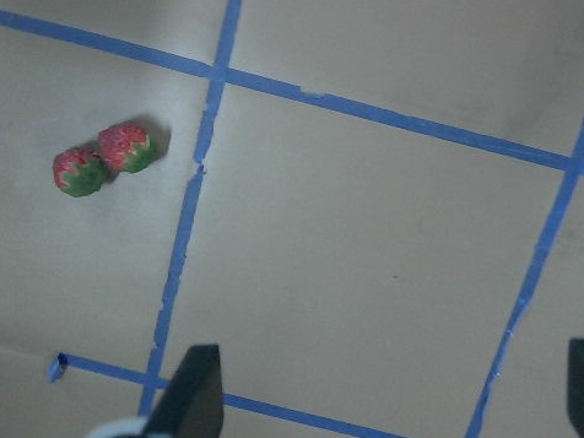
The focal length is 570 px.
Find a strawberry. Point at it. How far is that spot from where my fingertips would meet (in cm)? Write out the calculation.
Where the fingertips would meet: at (391, 355), depth ~ 16.0 cm
Strawberry: at (126, 145), depth ~ 35.6 cm
Ahead = object depth - fingertip depth = 35.6 - 16.0 = 19.6 cm
Right of the fingertips ~ -15.0 cm
Down from the fingertips ~ -6.1 cm
Straight-line distance = sqrt(ahead**2 + right**2 + down**2) = sqrt(19.6**2 + (-15.0)**2 + (-6.1)**2) = 25.4 cm
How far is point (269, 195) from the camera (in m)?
0.389
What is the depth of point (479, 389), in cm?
41.7
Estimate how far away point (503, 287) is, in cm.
39.9
